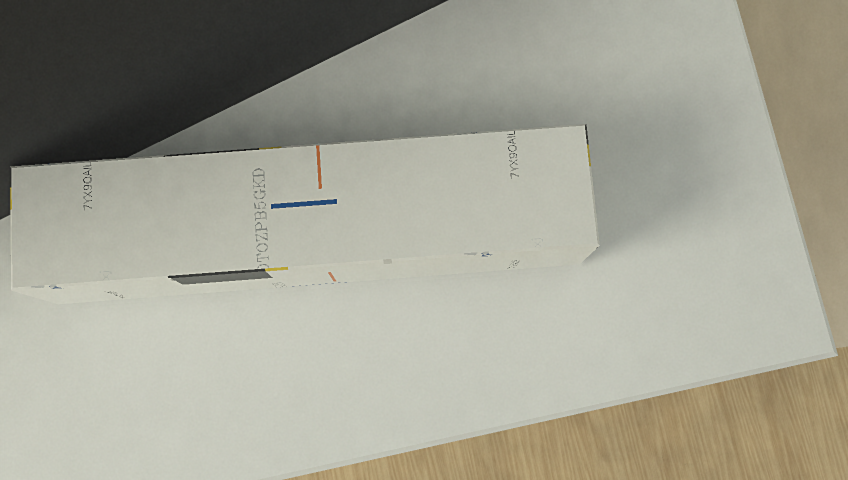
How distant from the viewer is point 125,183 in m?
0.334

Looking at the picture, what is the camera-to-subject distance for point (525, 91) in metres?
0.387

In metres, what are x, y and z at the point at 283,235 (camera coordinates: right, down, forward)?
(-0.047, -0.002, 0.331)

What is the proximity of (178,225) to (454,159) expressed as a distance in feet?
0.311

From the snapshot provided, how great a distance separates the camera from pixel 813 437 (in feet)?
3.555

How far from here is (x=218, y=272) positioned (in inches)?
12.96

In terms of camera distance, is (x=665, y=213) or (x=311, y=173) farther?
(x=665, y=213)

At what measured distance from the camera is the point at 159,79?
0.332 meters

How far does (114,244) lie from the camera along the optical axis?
33.1cm

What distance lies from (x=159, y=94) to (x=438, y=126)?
105 millimetres

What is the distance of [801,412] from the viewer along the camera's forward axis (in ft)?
3.569

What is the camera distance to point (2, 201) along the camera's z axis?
0.362 m

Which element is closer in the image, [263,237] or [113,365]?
[263,237]

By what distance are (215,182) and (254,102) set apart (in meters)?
0.062

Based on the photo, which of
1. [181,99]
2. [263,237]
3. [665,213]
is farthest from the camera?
[665,213]

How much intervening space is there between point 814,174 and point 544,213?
538 millimetres

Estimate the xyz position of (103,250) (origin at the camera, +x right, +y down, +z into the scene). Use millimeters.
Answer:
(-106, 3, 330)

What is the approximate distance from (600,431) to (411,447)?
75.8 centimetres

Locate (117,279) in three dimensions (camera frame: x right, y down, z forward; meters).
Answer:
(-0.101, 0.013, 0.329)

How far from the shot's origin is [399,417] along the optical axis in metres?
0.365

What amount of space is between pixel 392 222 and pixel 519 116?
0.271 feet

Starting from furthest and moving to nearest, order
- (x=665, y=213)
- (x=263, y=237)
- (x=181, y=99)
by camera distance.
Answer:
1. (x=665, y=213)
2. (x=181, y=99)
3. (x=263, y=237)

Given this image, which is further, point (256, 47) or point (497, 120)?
point (497, 120)
